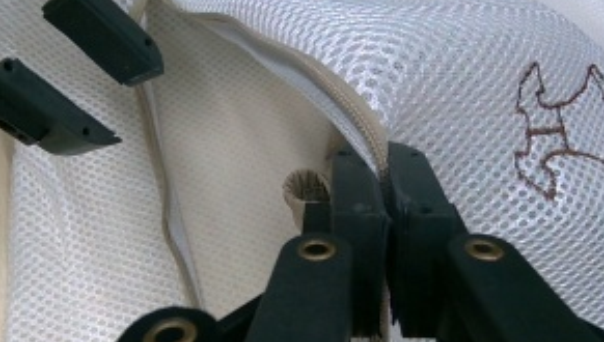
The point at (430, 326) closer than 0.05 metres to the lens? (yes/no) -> no
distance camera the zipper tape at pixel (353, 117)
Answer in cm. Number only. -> 10.5
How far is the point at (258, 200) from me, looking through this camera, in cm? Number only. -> 25.7
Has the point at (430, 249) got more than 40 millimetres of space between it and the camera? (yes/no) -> yes
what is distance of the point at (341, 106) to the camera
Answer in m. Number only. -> 0.109
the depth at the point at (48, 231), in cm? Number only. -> 22.9
